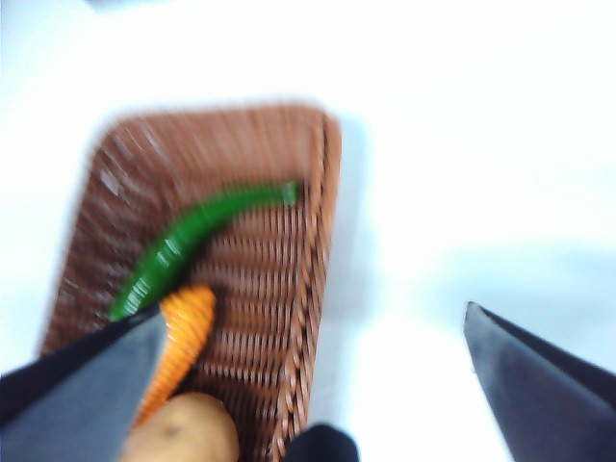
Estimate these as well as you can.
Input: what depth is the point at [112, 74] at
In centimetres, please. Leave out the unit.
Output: 43.5
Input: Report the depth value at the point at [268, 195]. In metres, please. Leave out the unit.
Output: 0.302
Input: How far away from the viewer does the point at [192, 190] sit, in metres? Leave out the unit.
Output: 0.344
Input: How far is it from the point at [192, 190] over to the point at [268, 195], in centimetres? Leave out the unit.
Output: 7.7
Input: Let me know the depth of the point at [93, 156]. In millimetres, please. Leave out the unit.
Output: 314
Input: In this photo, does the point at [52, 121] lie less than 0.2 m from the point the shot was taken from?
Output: nope
